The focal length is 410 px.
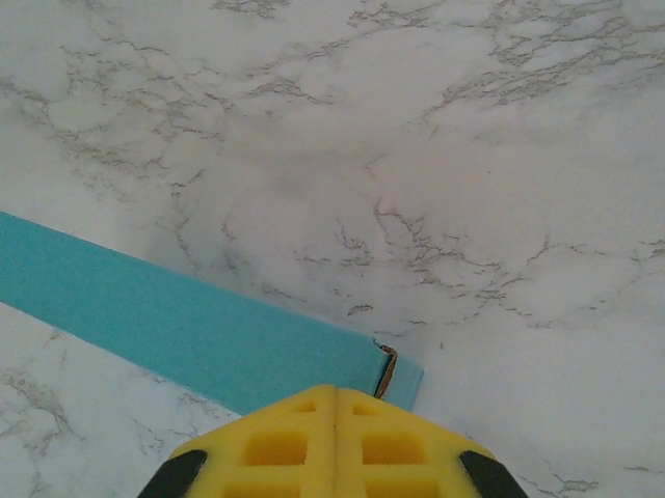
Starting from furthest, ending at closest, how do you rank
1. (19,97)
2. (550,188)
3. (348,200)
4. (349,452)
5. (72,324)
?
1. (19,97)
2. (348,200)
3. (550,188)
4. (72,324)
5. (349,452)

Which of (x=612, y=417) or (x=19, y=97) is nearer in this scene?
(x=612, y=417)

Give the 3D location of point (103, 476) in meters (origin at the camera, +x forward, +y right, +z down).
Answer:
(0.259, -0.146, 0.144)

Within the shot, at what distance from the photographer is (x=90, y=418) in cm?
27.1

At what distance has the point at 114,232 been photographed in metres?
0.297

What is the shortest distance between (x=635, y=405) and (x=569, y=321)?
0.045m

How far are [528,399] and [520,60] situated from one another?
18.7 cm

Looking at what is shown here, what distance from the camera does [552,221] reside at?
21.2 cm

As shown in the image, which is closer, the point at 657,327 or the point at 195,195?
the point at 657,327

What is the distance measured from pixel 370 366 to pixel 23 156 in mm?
370

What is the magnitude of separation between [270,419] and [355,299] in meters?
0.162

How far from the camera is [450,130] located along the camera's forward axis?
238mm

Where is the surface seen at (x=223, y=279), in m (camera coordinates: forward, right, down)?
(0.262, -0.069, 0.017)

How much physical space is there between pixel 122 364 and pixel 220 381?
0.556 ft

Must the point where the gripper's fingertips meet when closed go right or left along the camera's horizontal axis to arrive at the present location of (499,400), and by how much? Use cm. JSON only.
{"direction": "right", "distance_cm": 8.2}

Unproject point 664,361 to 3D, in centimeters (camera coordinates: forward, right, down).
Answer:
(18.6, 15.2, 5.0)

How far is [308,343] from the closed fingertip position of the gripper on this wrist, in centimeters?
4.4

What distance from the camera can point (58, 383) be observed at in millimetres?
284

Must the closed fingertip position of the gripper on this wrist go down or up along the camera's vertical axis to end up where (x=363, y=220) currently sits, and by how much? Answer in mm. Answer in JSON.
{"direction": "up", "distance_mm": 55}

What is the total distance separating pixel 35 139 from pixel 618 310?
43.5cm

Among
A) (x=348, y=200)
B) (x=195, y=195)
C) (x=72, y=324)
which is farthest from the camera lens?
(x=195, y=195)

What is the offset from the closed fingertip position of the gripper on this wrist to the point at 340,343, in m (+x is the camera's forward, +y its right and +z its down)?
(0.039, 0.002, -0.006)

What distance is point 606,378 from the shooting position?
0.191 metres

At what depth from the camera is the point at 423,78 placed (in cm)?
25.0

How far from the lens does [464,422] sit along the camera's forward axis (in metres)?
0.205

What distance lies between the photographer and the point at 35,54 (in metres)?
0.367
